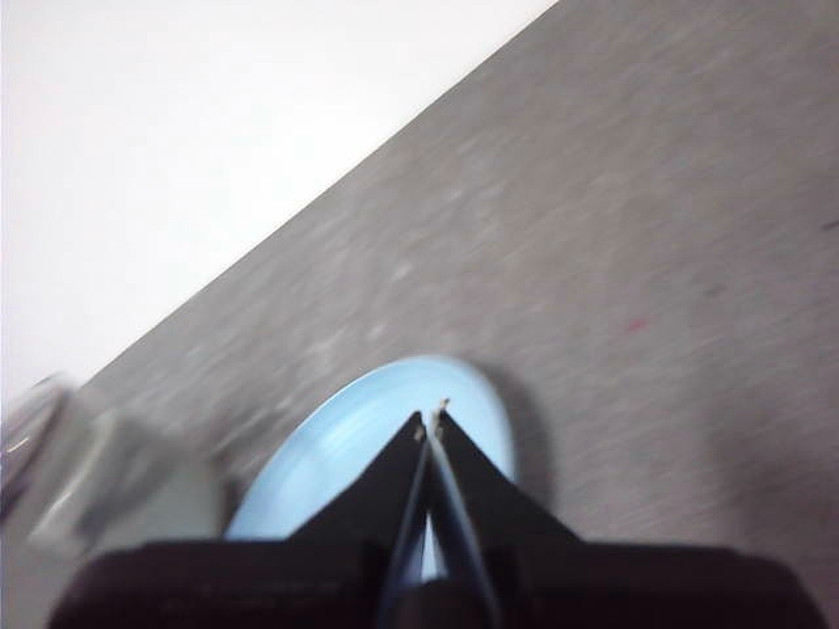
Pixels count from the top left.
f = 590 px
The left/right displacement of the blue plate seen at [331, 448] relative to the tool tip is 6.2cm left.
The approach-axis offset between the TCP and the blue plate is 19.9cm.
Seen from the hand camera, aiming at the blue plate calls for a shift down.
